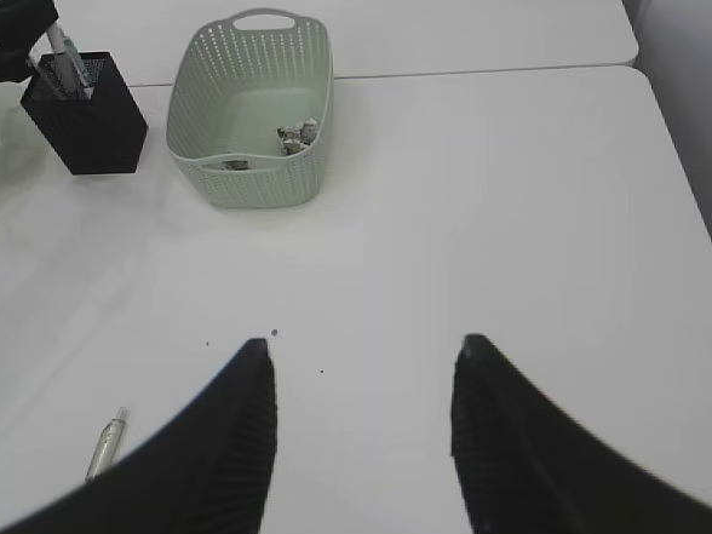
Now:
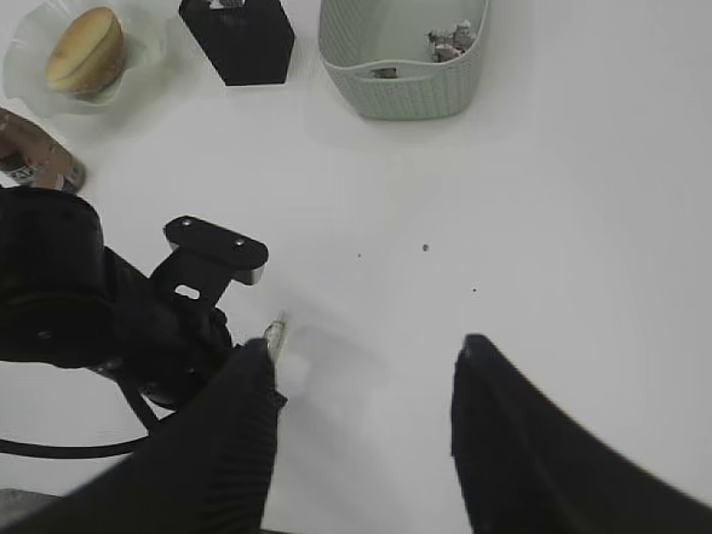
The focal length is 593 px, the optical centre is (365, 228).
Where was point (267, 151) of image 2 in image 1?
[113, 240]
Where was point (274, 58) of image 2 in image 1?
[125, 148]
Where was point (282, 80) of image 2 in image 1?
[133, 169]
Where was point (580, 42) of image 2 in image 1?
[413, 141]
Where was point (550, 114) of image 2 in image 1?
[388, 203]
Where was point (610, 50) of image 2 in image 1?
[438, 148]
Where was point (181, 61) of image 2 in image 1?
[23, 149]
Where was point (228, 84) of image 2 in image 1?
[74, 173]
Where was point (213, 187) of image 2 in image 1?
[53, 278]
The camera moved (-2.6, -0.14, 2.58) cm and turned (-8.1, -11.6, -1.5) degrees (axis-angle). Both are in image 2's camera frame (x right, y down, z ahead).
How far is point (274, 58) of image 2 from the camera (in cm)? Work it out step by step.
Same point in image 1: (125, 148)
Lens distortion: small
With the camera's turn undone = (125, 148) rotated by (8.1, 11.6, 1.5) degrees = (254, 63)
Parallax in x = 254 - 274 = -20 px
Pixels from centre = 254 - 365 = -111 px
Depth = (focal length * move right - pixels from centre * move ahead) / parallax = (593 * (-2.6) - (-111) * 2.58) / (-20) = (-1541.8 - (-286.38)) / (-20) = -1255.42 / (-20) = 62.8 cm
